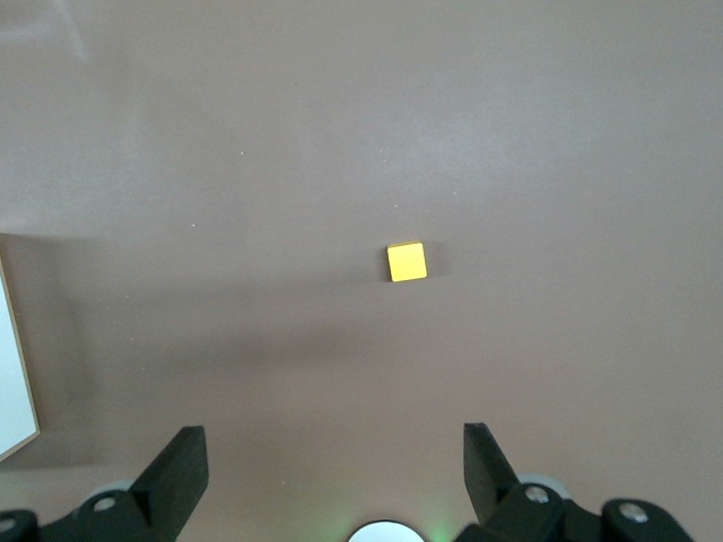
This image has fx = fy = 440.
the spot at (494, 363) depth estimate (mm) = 686
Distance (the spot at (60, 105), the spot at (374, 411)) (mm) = 683
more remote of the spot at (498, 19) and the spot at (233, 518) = spot at (233, 518)
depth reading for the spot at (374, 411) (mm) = 710
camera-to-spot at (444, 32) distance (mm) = 615
